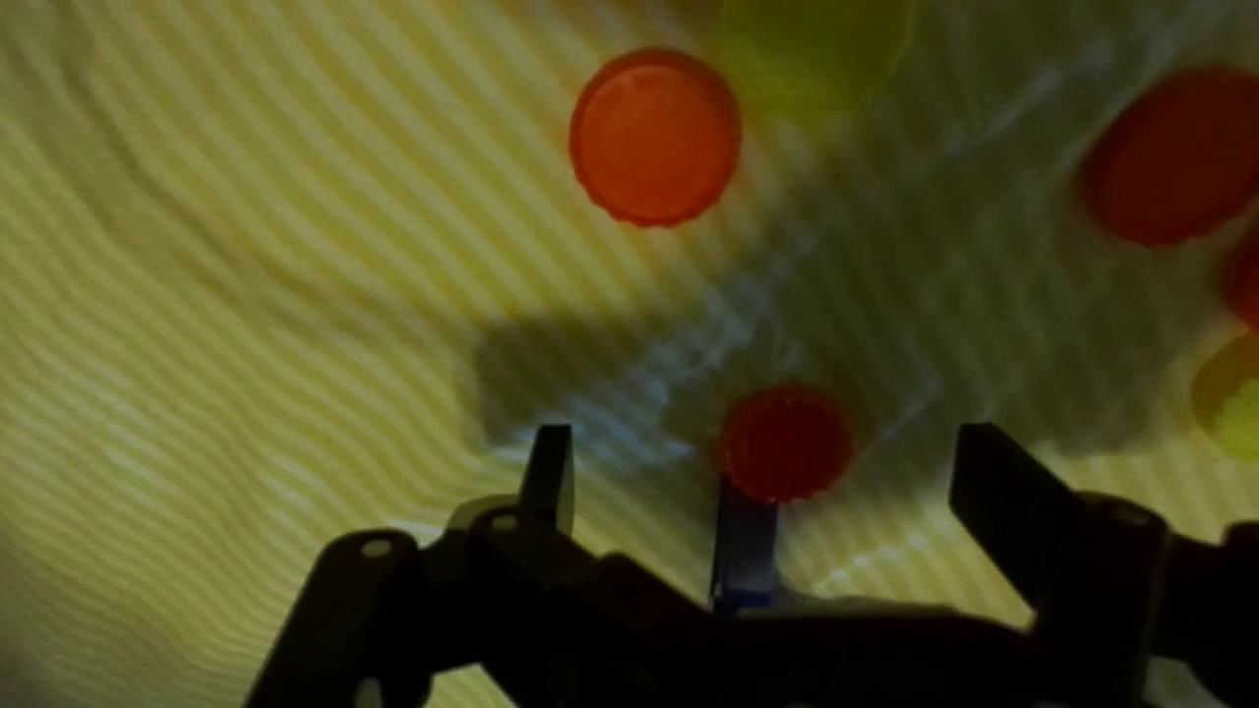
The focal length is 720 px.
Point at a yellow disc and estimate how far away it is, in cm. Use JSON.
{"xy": [818, 48], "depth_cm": 12.3}
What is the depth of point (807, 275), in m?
0.15
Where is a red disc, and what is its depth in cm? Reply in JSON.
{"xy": [788, 444], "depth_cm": 17.1}
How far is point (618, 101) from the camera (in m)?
0.13
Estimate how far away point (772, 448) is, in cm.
17.3
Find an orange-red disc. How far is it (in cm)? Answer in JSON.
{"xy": [654, 137], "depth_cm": 13.4}
